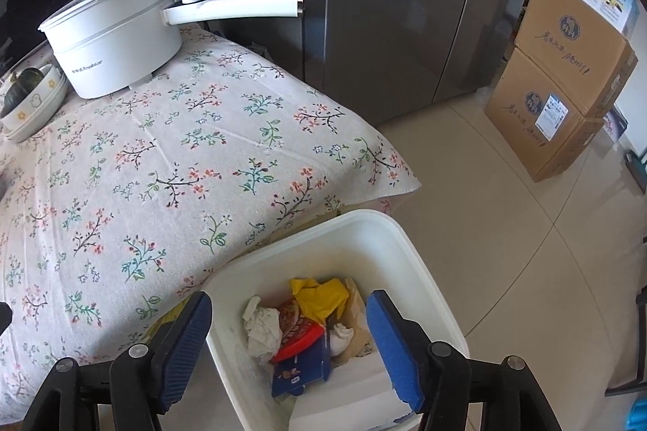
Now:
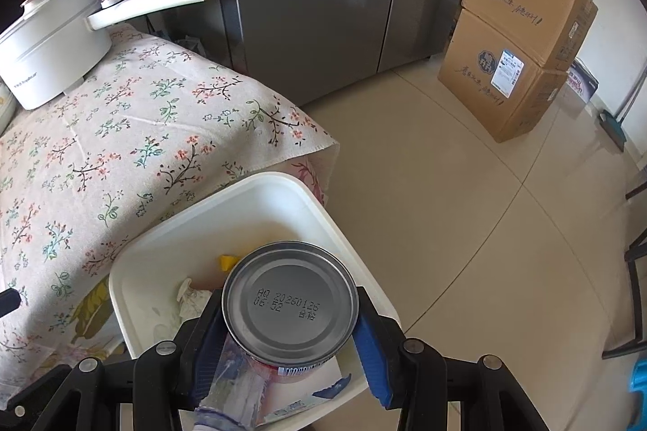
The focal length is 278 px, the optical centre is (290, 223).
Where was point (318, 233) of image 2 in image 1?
[403, 269]
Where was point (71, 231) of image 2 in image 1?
[164, 252]
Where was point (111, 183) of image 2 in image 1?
[213, 204]
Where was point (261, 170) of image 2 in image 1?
[357, 205]
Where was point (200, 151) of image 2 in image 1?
[315, 185]
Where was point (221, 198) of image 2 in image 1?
[322, 231]
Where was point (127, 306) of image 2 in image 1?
[216, 331]
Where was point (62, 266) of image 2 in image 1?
[153, 289]
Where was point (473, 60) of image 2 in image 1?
[520, 99]
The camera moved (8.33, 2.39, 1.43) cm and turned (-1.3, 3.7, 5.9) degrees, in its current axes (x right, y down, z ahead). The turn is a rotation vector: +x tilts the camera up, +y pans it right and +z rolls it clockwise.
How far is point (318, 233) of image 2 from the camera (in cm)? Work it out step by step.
Match in image 1: (403, 269)
Lens distortion: too large to triangulate
Depth ≈ 27.4 cm
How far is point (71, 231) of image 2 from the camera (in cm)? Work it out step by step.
Match in image 1: (164, 252)
Lens distortion: too large to triangulate
Depth ≈ 19.9 cm
